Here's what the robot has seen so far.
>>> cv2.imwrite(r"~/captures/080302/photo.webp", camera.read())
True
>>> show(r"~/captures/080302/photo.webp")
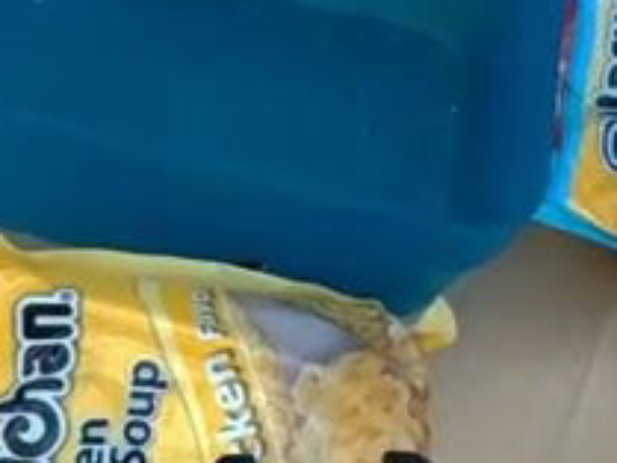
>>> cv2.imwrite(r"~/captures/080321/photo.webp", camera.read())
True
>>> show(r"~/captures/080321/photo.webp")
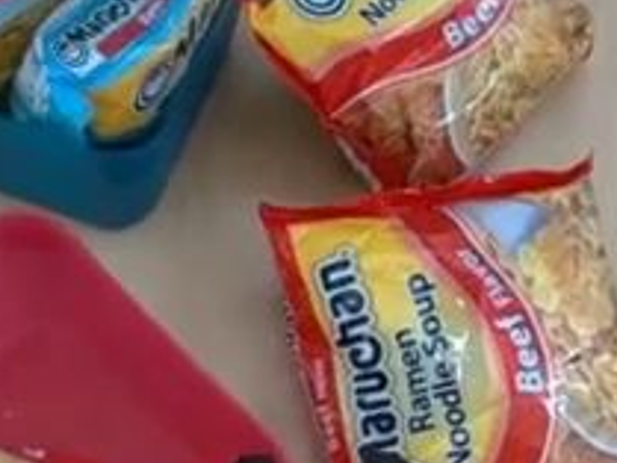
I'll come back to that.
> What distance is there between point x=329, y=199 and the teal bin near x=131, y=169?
The distance from point x=329, y=199 to the teal bin near x=131, y=169 is 8.9 centimeters.
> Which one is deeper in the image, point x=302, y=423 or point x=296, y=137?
Of the two, point x=296, y=137 and point x=302, y=423, the farther is point x=296, y=137.
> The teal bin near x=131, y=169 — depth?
As far as I can tell, the teal bin near x=131, y=169 is 32.3 centimeters from the camera.
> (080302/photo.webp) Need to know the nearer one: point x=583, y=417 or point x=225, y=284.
Between point x=583, y=417 and point x=225, y=284, the one closer to the camera is point x=225, y=284.
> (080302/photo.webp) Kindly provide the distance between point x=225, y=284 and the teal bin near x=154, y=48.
The distance from point x=225, y=284 to the teal bin near x=154, y=48 is 10.7 centimeters.
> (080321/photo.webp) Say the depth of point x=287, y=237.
Point x=287, y=237 has a depth from the camera of 33.0 centimeters.
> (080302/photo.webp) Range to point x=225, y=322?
The estimated depth of point x=225, y=322 from the camera is 22.2 centimeters.
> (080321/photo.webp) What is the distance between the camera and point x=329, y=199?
The depth at point x=329, y=199 is 37.9 centimeters.
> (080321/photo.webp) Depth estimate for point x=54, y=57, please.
The distance from the camera to point x=54, y=57 is 28.4 centimeters.
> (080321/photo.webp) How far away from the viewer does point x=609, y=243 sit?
Point x=609, y=243 has a depth from the camera of 38.7 centimeters.
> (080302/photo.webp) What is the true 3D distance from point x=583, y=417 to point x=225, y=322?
The distance of point x=583, y=417 from point x=225, y=322 is about 11.1 centimeters.
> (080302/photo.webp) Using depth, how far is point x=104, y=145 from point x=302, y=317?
The real-world distance between point x=104, y=145 and point x=302, y=317 is approximately 6.1 centimeters.
